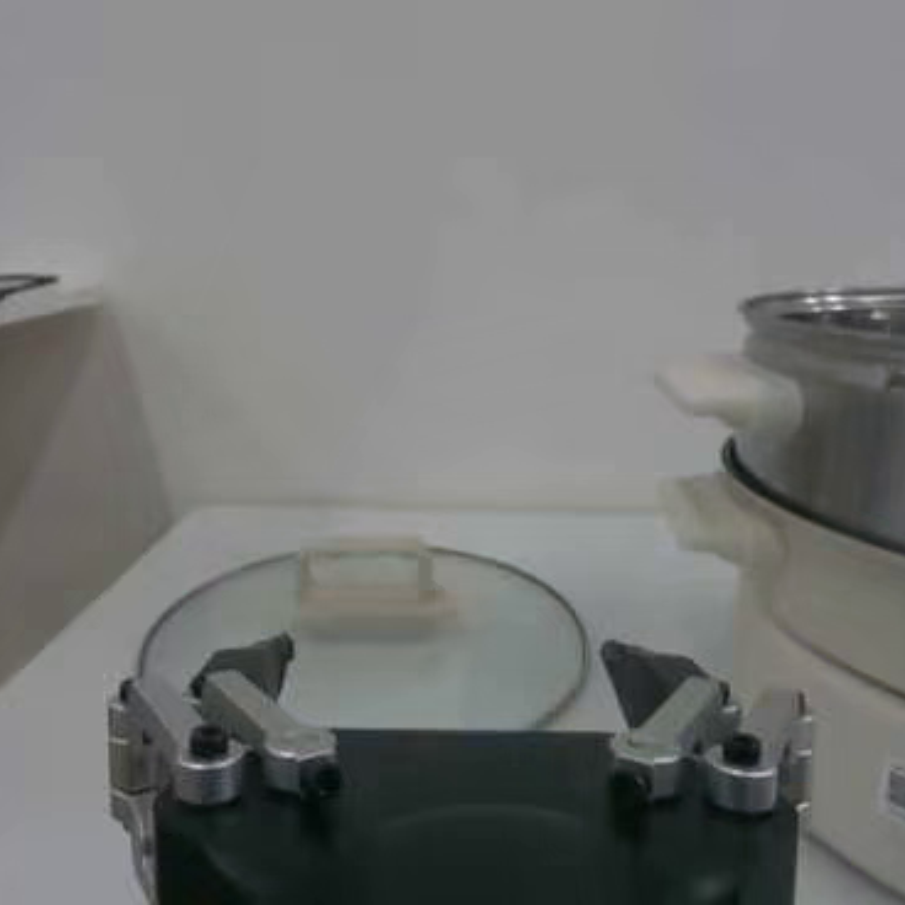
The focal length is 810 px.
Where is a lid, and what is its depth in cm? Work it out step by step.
Position in the image: (436, 640)
Opposite edges: (154, 628), (584, 637)
Apparent size = √((584 − 154)² + (637 − 628)²) = 430 px
Actual size ≈ 28.8 cm
Depth = focal length × actual size / apparent size = 810 × 28.8 / 430 = 54.3 cm
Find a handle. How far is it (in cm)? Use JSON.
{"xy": [721, 387], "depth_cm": 33.0}
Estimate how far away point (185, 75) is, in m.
0.675
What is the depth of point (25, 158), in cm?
70.6
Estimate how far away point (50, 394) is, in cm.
76.4
